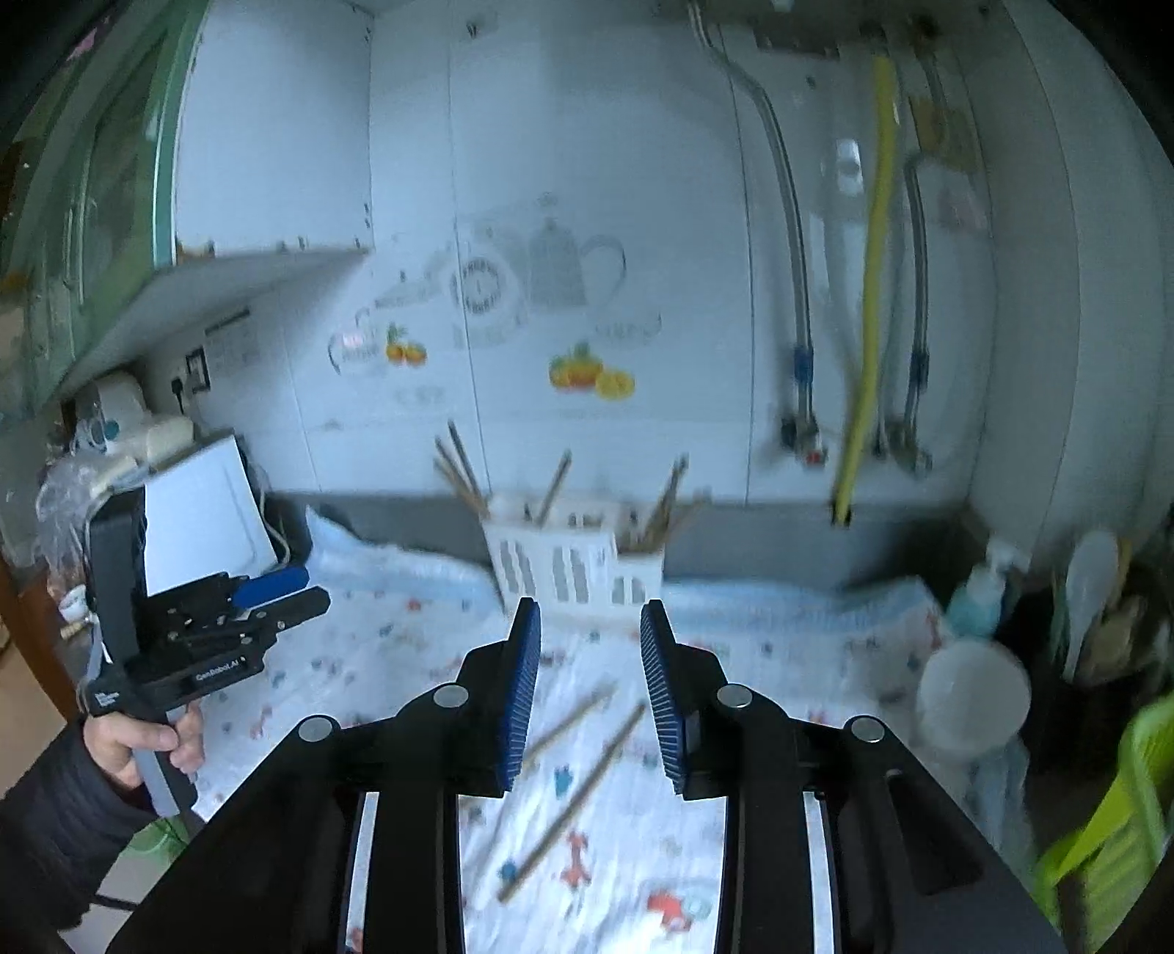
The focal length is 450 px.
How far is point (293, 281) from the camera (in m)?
0.51
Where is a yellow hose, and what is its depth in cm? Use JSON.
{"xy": [866, 349], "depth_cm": 38.3}
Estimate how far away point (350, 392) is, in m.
0.58
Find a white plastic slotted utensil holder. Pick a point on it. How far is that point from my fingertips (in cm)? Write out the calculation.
Where the fingertips would meet: at (588, 623), depth ≈ 12.9 cm
White plastic slotted utensil holder: at (569, 564), depth ≈ 47.0 cm
Ahead = object depth - fingertip depth = 47.0 - 12.9 = 34.1 cm
Right of the fingertips ≈ -1.7 cm
Down from the fingertips ≈ 3.3 cm
Distance = √(ahead² + right² + down²) = √(34.1² + (-1.7)² + 3.3²) = 34.3 cm
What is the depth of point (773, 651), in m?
0.44
